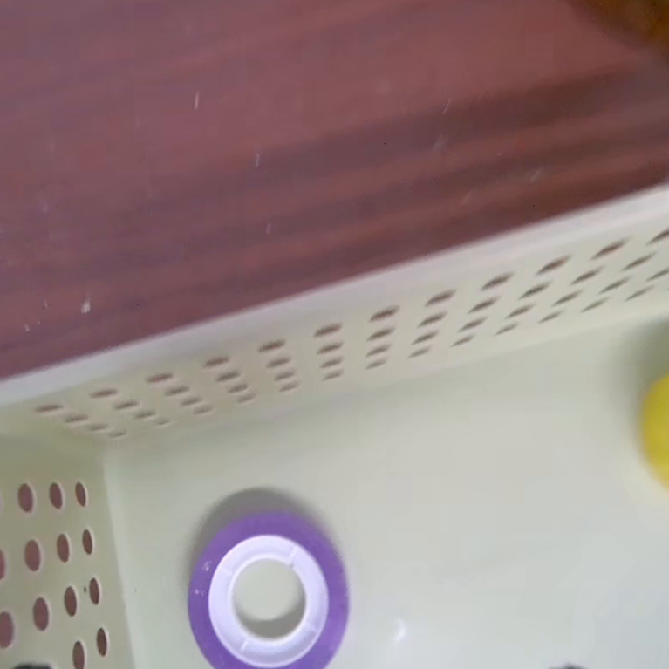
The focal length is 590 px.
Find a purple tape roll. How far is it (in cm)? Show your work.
Location: (263, 664)
Edge pixels: (188, 602), (348, 602)
Size in pixels = 348 - 188 = 160 px
Real size ≈ 5.3 cm
Distance = focal length · real size / size in pixels = 590 · 5.3 / 160 = 19.5 cm
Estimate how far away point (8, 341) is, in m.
0.234
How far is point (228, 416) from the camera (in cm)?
20.5
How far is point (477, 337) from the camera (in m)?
0.194
